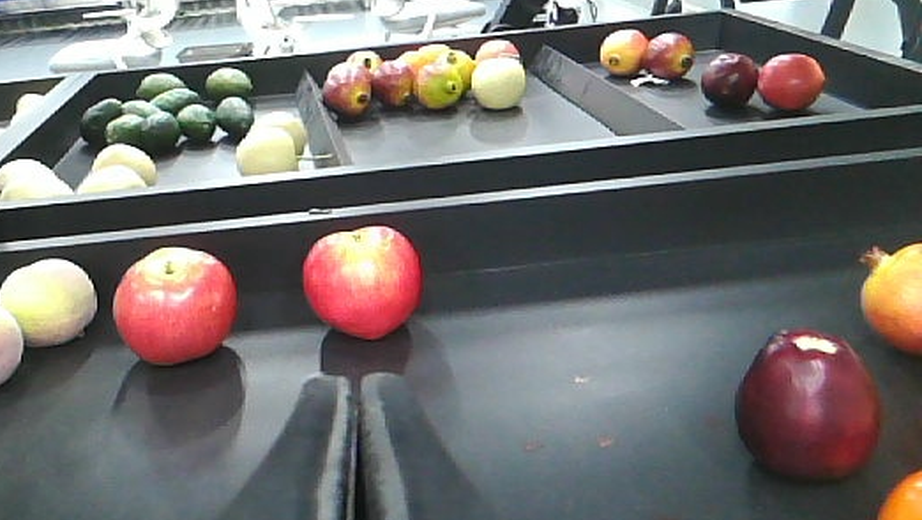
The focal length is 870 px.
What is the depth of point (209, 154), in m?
1.282
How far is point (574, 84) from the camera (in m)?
1.393
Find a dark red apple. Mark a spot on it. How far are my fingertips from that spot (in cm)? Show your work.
Where the fingertips would meet: at (352, 441), depth ≈ 12.0 cm
Dark red apple: at (806, 409), depth ≈ 49.0 cm
Ahead = object depth − fingertip depth = 49.0 − 12.0 = 37.0 cm
Right of the fingertips ≈ 25.3 cm
Down from the fingertips ≈ 7.3 cm
Straight-line distance = √(ahead² + right² + down²) = √(37.0² + 25.3² + 7.3²) = 45.4 cm
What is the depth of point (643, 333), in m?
0.702
